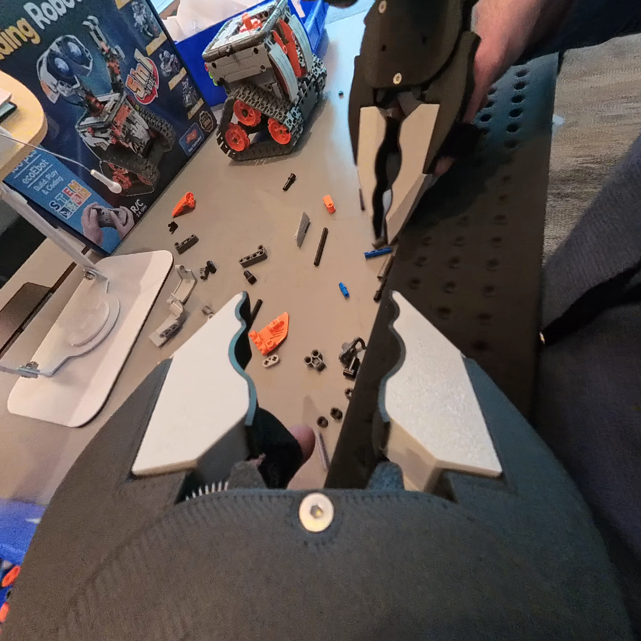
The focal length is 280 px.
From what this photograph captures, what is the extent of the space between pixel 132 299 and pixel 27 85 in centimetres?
25.7

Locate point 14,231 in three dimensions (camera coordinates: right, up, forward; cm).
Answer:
(-122.6, 35.5, 109.9)

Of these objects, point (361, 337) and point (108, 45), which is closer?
point (361, 337)

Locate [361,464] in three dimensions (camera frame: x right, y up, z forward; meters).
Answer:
(0.024, -0.085, 0.162)

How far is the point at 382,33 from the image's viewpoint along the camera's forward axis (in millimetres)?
185

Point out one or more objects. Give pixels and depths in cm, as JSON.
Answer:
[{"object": "blue pin", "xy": [377, 252], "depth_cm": 25.2}, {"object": "orange panel", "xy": [269, 336], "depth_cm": 24.9}, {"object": "tracked robot model", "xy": [264, 85], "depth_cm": 35.4}, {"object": "long black perforated strip", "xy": [470, 242], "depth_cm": 20.7}, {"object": "printed box", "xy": [90, 110], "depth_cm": 35.7}]

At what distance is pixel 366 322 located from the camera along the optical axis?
0.747ft

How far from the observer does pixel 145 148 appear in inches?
16.59

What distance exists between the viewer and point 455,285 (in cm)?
19.5

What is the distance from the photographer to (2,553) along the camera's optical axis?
117 millimetres

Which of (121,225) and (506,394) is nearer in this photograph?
(506,394)

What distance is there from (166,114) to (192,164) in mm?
72

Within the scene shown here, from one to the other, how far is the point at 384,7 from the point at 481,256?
0.17m

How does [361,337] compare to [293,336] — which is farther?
[293,336]

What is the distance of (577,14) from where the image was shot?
0.654ft

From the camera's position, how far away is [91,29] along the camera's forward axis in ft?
1.11

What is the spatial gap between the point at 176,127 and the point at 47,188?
0.704 ft

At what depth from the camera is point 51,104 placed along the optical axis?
12.84 inches
